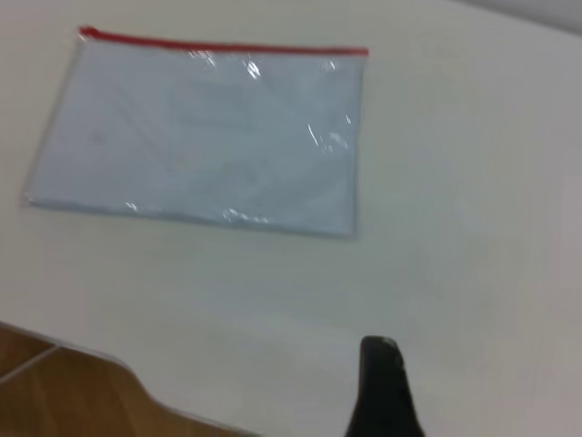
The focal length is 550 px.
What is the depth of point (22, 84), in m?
0.580
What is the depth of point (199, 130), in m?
0.573
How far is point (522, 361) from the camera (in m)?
0.489
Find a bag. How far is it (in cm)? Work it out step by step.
Position in the image: (200, 137)
Opposite edges: (51, 119), (356, 143)
Apparent size = √((356 - 51)² + (143 - 119)²) = 306 px
True size ≈ 31.3 cm
Distance from the camera = focal length · true size / apparent size = 550 · 31.3 / 306 = 56.3 cm
